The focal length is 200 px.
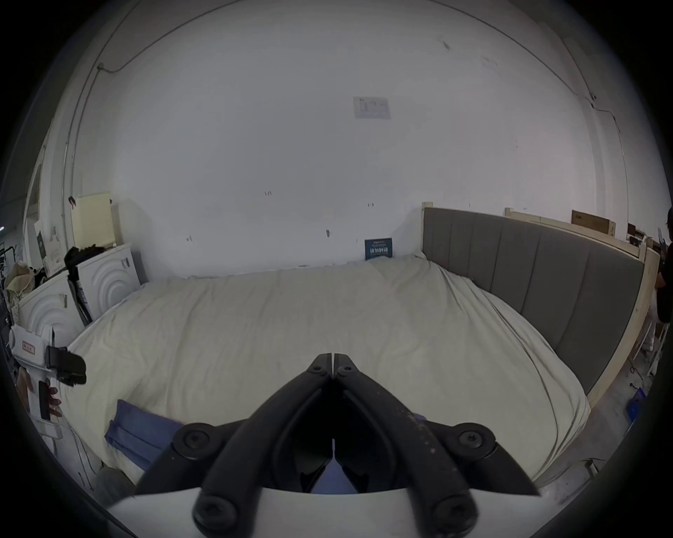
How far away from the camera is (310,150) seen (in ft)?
3.382

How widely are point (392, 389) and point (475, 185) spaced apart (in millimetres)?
1441

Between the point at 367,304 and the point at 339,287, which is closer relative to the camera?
the point at 367,304

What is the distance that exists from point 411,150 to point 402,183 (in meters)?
0.229

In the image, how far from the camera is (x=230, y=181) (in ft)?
3.454

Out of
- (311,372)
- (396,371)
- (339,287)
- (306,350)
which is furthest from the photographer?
(339,287)

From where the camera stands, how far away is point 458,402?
0.282 m

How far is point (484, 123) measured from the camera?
37.10 inches

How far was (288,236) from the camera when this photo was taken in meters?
1.186

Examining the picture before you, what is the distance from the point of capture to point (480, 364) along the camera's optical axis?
346 millimetres

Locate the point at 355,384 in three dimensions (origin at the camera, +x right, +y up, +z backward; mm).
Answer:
(8, -49, -76)

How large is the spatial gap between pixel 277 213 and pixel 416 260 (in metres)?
0.860

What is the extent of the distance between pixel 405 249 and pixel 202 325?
1.187 metres

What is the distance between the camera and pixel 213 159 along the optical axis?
99.5 cm

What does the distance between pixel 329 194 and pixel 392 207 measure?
0.395m

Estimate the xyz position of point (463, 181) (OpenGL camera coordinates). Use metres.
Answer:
(0.878, 0.612, -1.109)

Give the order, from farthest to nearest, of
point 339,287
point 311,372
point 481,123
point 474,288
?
point 481,123 → point 339,287 → point 474,288 → point 311,372

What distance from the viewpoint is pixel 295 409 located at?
61mm

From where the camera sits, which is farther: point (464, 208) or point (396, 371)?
point (464, 208)

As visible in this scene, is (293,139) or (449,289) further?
(293,139)

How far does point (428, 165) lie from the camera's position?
1077 millimetres

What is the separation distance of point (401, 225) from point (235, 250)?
42.56 inches

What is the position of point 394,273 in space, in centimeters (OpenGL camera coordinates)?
(27.2, -1.8, -91.2)
